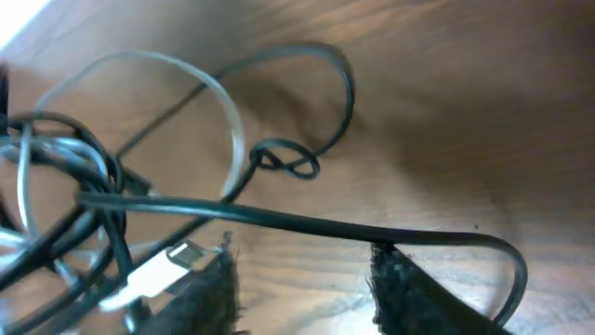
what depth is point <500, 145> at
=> 6.5 inches
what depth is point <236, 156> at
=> 10.2 inches
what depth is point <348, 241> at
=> 8.0 inches
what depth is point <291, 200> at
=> 9.1 inches
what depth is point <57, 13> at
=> 21.2 inches
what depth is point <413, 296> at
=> 2.6 inches
